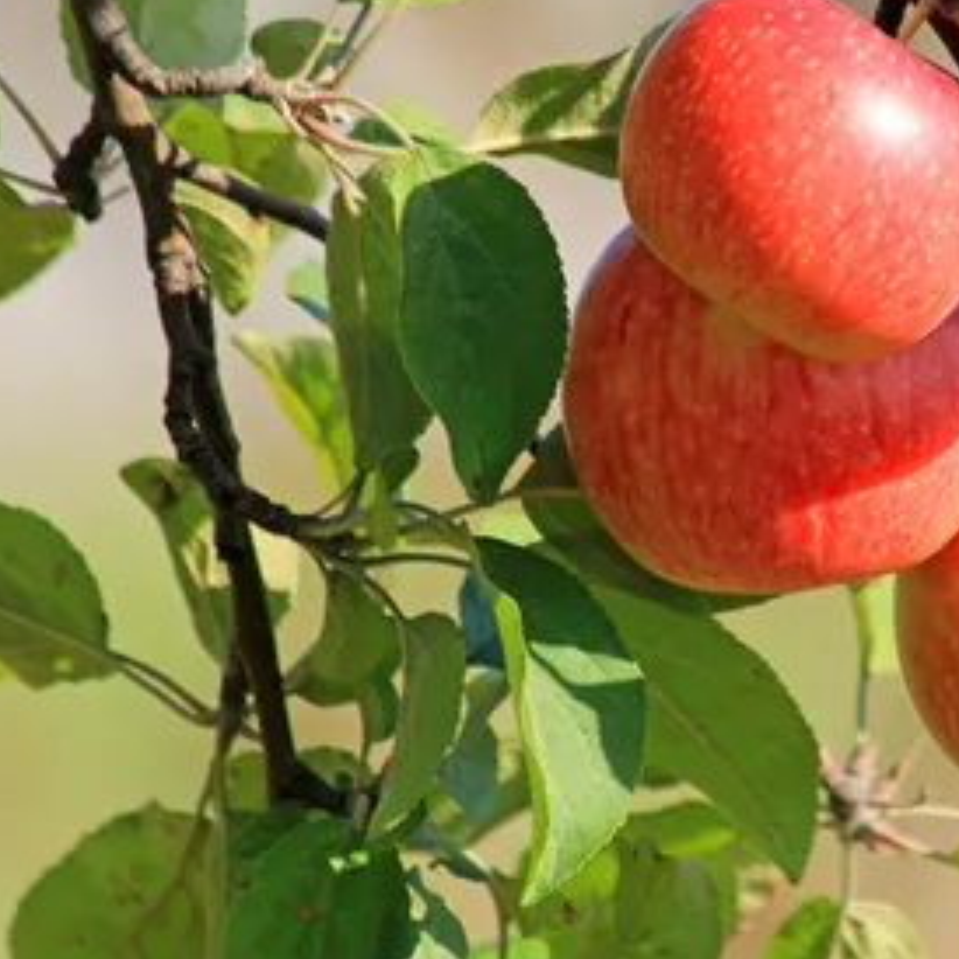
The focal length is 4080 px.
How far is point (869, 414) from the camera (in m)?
0.672
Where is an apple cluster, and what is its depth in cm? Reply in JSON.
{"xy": [880, 330], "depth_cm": 64.1}
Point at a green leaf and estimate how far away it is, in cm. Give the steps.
Pixel: (568, 712)
Edges: (540, 558), (586, 862)
Size in pixels = sqrt((586 - 540)^2 + (862 - 558)^2) = 307 px
Real size: about 4.8 cm
Depth = focal length * real size / size in pixels = 4080 * 4.8 / 307 = 63.8 cm
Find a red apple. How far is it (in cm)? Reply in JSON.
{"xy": [768, 435], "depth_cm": 67.0}
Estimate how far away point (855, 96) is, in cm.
63.6
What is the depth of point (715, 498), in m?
0.662
